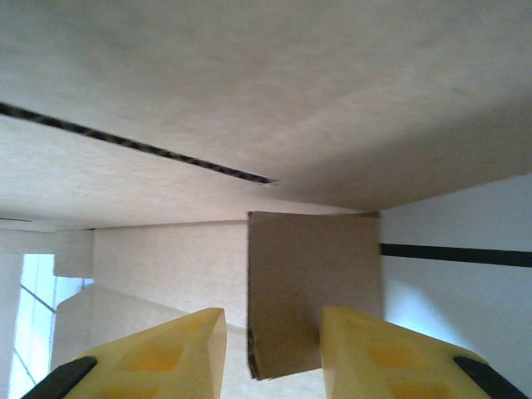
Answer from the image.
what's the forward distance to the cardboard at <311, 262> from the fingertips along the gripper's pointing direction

11 mm

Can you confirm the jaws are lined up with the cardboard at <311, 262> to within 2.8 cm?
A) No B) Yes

B

